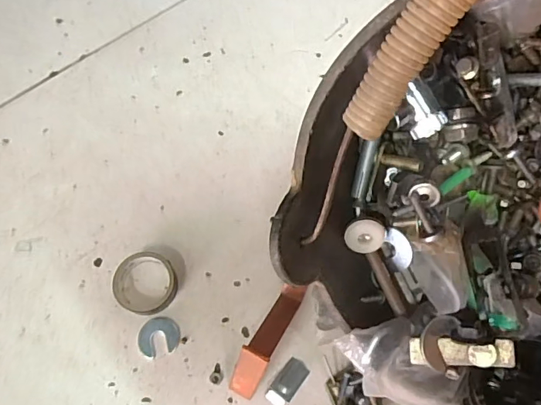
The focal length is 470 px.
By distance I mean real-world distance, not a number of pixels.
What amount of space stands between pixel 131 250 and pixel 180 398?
138mm

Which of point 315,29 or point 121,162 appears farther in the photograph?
point 315,29

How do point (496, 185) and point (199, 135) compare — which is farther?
point (199, 135)

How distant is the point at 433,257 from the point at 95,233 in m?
0.304

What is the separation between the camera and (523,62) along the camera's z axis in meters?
0.334

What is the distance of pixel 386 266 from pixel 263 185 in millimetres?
171

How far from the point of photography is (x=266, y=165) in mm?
463

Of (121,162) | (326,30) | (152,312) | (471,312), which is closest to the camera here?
(471,312)

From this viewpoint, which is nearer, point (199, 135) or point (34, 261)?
point (34, 261)

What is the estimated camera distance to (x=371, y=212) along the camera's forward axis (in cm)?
31.7

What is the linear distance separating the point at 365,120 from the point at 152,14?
417mm

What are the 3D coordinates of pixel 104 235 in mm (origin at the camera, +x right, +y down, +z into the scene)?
(-156, 31, 440)

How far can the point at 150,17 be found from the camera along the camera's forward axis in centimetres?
53.6

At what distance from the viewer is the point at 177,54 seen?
20.40 inches

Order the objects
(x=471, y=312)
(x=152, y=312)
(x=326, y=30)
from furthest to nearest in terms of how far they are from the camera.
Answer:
1. (x=326, y=30)
2. (x=152, y=312)
3. (x=471, y=312)

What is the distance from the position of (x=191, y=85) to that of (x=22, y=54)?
0.630ft

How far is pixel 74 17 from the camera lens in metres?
0.540

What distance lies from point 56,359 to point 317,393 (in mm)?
226

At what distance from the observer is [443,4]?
0.591ft

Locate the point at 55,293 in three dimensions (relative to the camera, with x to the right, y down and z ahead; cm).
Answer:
(-19.4, 8.2, 42.2)

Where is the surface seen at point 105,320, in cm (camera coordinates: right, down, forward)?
(-14.6, 10.4, 41.4)

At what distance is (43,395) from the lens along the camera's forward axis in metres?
0.394

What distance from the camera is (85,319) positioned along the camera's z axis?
0.414 m
